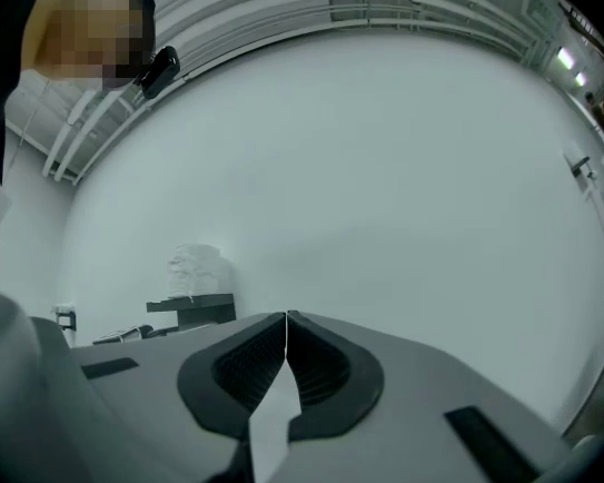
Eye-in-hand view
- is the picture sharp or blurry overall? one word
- blurry
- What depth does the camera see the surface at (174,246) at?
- Roughly 389 mm from the viewpoint.
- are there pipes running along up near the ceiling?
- yes, there are pale pipes up there.
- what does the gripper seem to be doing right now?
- holding something thin and white
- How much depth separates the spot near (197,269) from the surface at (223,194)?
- About 134 mm.
